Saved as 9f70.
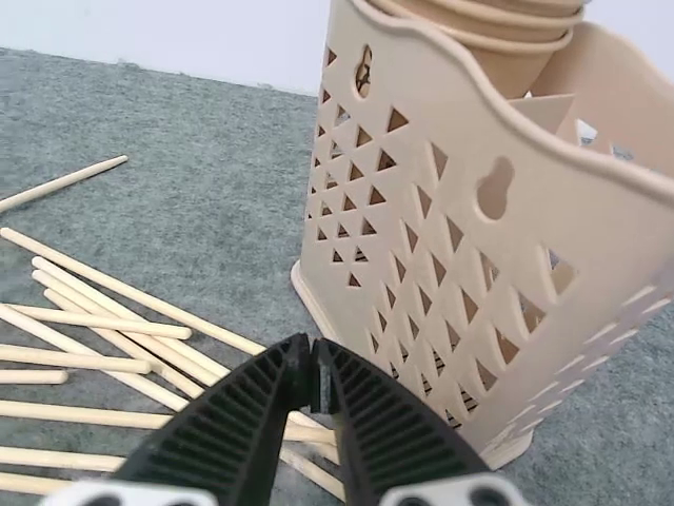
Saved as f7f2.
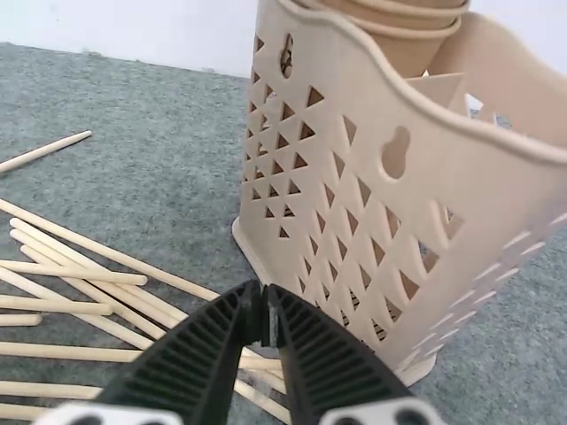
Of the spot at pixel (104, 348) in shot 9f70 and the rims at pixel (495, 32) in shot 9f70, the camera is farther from the spot at pixel (104, 348) in shot 9f70.
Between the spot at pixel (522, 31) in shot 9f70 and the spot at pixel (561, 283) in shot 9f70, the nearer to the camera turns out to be the spot at pixel (561, 283) in shot 9f70.
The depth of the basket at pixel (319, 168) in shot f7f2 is 16 centimeters.
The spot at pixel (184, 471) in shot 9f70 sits 8 centimeters from the camera.
